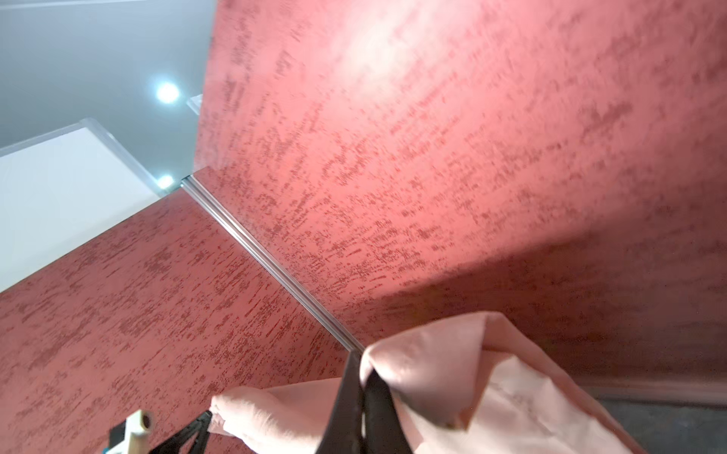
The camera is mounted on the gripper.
<question>Which one is closer up, the spot at [265, 126] or the spot at [351, 53]? Reply in plain English.</question>
<answer>It's the spot at [351, 53].</answer>
<question>What is the depth value of the spot at [245, 28]? No need to be exact. Reply in plain English.</question>
<answer>The spot at [245, 28] sits about 40 centimetres away.</answer>
<question>58 centimetres: is the spot at [544, 50] farther than that from the camera?</question>
<answer>No</answer>
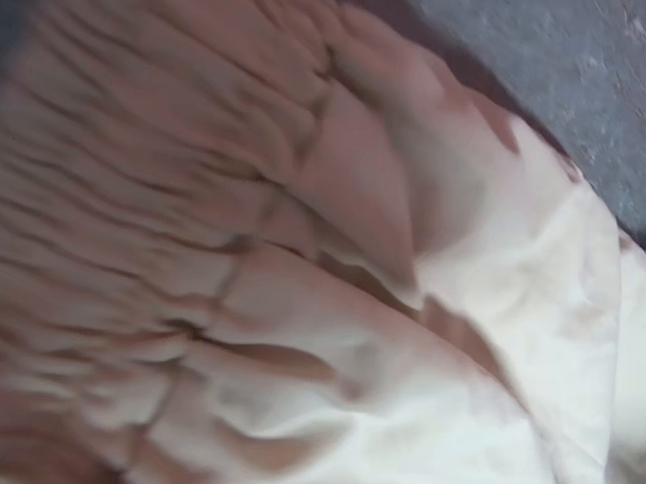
<question>Which one is closer up, the spot at [413, 8] or the spot at [40, 140]? Reply in plain English.</question>
<answer>It's the spot at [40, 140].</answer>
<question>What is the depth value of the spot at [148, 116]? No need to be exact. Reply in plain English.</question>
<answer>The spot at [148, 116] sits about 12 centimetres away.</answer>
<question>28 centimetres: is the spot at [292, 35] farther than that from the camera?</question>
<answer>No</answer>
